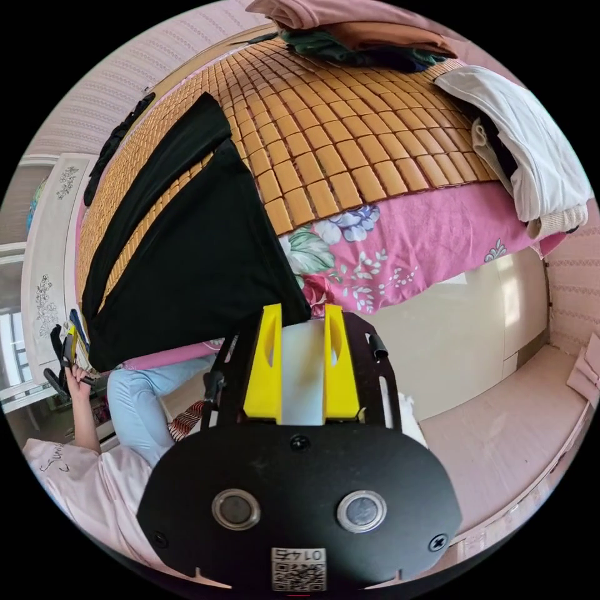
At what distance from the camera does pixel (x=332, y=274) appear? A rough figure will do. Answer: 144 mm from the camera.
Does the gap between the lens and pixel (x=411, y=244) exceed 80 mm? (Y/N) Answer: Y
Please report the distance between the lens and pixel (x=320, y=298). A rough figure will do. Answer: Maybe 155 mm.
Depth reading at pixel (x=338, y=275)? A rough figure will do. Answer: The camera is 143 mm from pixel (x=338, y=275).
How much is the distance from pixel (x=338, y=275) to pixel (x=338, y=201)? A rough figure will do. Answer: About 62 mm.
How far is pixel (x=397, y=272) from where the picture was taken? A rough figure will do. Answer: That's 136 mm.
